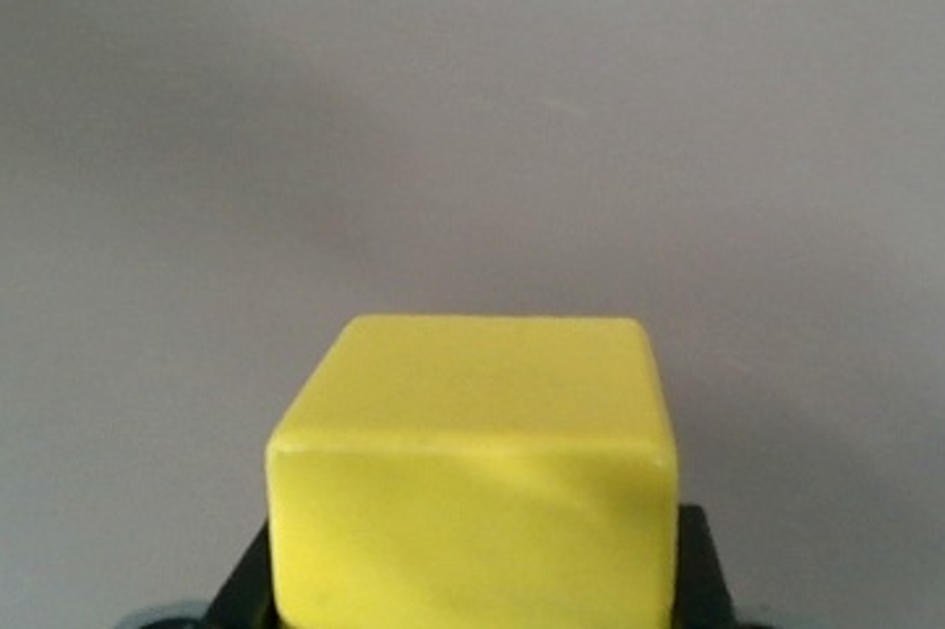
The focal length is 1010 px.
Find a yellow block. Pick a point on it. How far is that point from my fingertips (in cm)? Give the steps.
Where the fingertips would meet: at (496, 559), depth ≈ 16.4 cm
Yellow block: at (471, 473), depth ≈ 12.6 cm
Forward = object depth - fingertip depth = 12.6 - 16.4 = -3.8 cm
Right of the fingertips ≈ -0.1 cm
Down from the fingertips ≈ -2.4 cm
Total distance = √(forward² + right² + down²) = √((-3.8)² + (-0.1)² + (-2.4)²) = 4.5 cm
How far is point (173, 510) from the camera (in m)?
0.332
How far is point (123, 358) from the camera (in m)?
0.325
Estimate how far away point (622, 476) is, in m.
0.126
